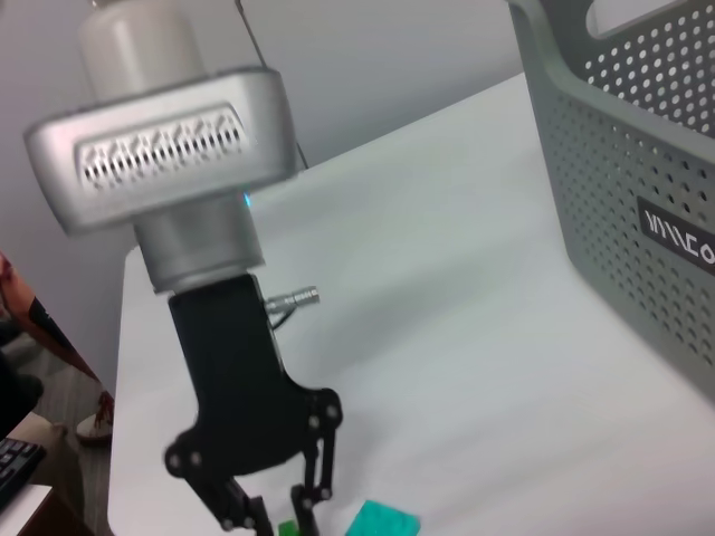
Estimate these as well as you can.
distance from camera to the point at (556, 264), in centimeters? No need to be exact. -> 47 cm.
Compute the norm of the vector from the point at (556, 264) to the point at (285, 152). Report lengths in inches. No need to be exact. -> 11 in.
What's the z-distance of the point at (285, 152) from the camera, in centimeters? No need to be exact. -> 27 cm.
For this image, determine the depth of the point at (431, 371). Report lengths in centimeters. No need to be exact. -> 43 cm.
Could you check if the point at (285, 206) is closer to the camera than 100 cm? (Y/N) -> Y.
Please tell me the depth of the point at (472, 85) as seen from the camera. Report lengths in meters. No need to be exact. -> 0.80 m.
